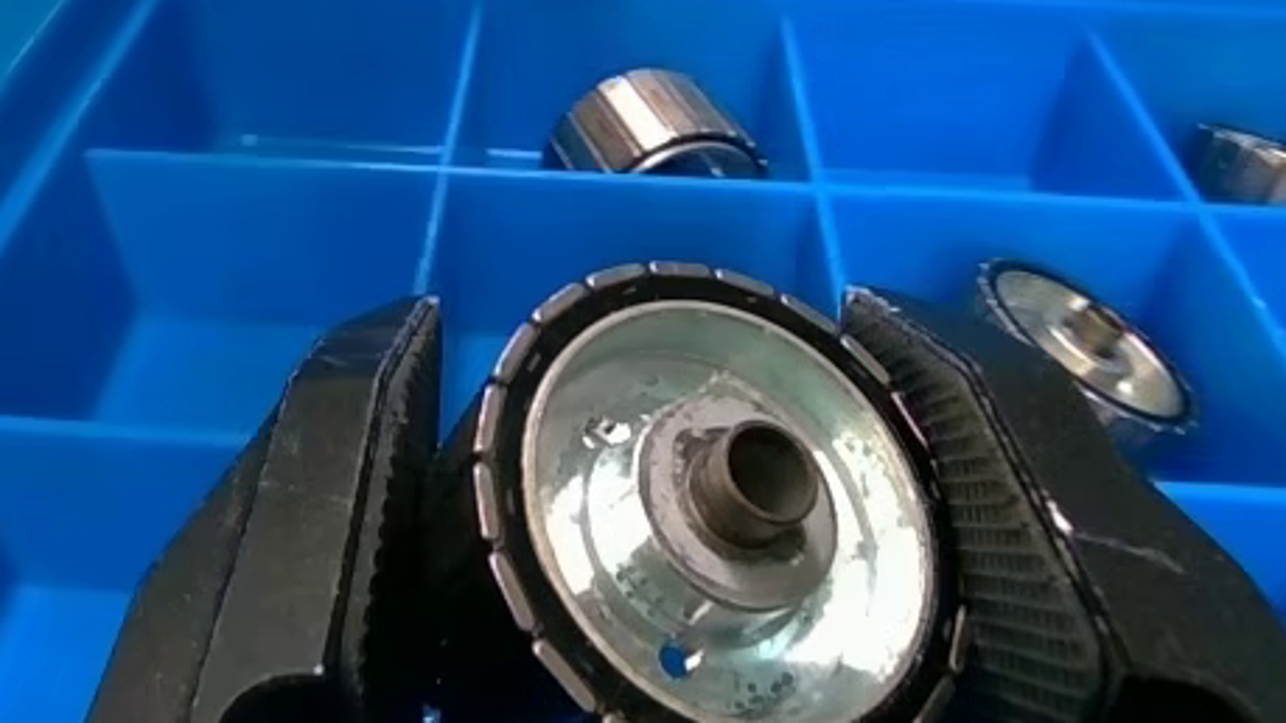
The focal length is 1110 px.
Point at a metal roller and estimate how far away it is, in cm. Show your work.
Pixel: (699, 589)
Edge pixels: (434, 592), (937, 495)
Span in pixels = √((937 - 434)² + (592 - 495)²) = 512 px
True span ≈ 3.6 cm
Depth = focal length × true span / span in pixels = 1110 × 3.6 / 512 = 7.8 cm
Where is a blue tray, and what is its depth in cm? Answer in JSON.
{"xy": [250, 107], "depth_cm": 21.5}
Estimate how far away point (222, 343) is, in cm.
18.0
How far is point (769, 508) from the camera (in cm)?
7.3
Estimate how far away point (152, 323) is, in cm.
18.2
